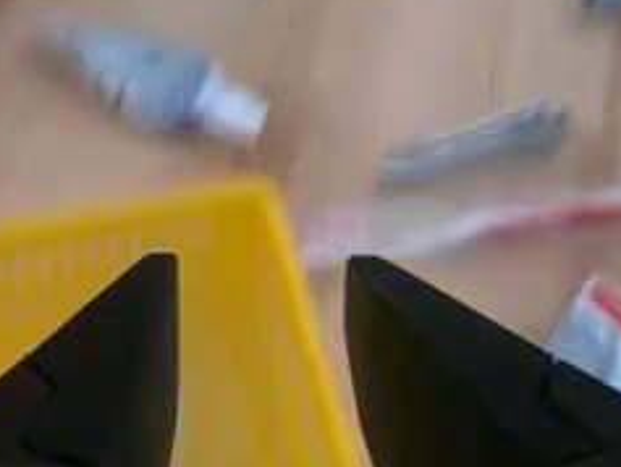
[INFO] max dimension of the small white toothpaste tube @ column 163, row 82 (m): 0.092
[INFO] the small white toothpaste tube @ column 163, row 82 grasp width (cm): 3.2
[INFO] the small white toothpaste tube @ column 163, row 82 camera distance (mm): 315
